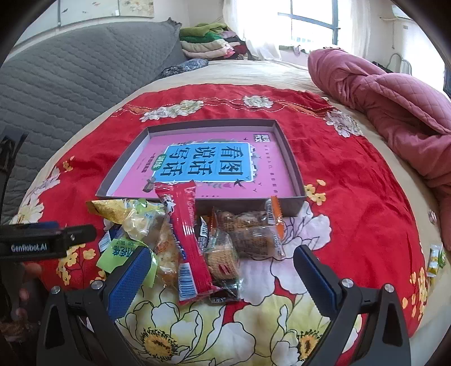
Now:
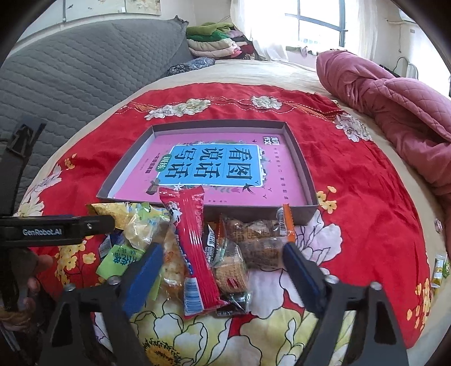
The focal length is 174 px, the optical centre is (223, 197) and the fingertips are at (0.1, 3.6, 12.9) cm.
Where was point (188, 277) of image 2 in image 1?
[182, 263]
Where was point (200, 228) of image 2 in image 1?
[193, 217]
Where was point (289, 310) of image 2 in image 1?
[281, 297]
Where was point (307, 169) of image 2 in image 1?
[296, 164]
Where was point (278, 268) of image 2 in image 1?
[268, 256]
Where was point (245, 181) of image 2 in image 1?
[237, 176]
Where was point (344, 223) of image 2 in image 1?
[333, 215]
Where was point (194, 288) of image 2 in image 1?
[187, 273]
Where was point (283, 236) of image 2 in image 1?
[271, 225]
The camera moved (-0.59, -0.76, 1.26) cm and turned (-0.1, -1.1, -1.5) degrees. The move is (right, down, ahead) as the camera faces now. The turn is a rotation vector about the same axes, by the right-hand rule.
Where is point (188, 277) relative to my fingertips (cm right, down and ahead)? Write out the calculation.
Match in image 1: (182, 263)
Lens distortion: too large to triangulate
Estimated depth ≈ 11.5 cm
Right of the camera ≈ -2.5 cm
Down from the camera ≈ 5.9 cm
Offset = (right, down, depth) − fingertips = (-2.5, 5.9, 11.5) − (0.1, 3.6, 12.9) = (-2.6, 2.3, -1.4) cm
Is that point where the fingertips would close? maybe
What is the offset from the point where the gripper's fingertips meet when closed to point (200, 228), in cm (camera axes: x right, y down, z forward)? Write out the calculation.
Match in image 1: (193, 217)
Lens distortion: small
Corrected for the turn = (193, 217) rotated by (0.1, 1.1, 1.5) degrees = (196, 216)
Disparity in y = 216 − 228 = -12 px
Pixels from centre = 216 − 197 = 19 px
Depth = (focal length × move down − pixels from centre × move ahead) / disparity = (174 × (-0.76) − 19 × 1.26) / (-12) = (-132.24 − 23.94) / (-12) = -156.18 / (-12) = 13.0 cm
Right of the camera = (x − centre x) × depth / focal length = (200 − 223) × 13.0 / 174 = -1.7 cm
Down from the camera = (y − centre y) × depth / focal length = (228 − 197) × 13.0 / 174 = 2.3 cm
Offset = (right, down, depth) − fingertips = (-1.7, 2.3, 13.0) − (0.1, 3.6, 12.9) = (-1.8, -1.3, 0.1) cm
Is that point where the fingertips would close? maybe
